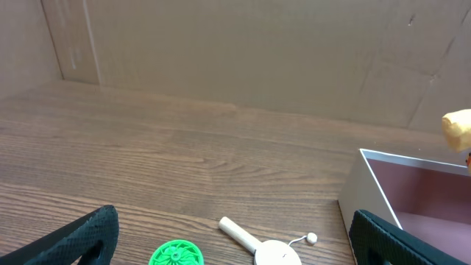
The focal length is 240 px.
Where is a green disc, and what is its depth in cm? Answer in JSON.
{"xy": [179, 252], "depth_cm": 23.3}
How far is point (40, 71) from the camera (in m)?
0.583
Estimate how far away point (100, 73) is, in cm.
62.0
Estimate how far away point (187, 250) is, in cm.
23.6
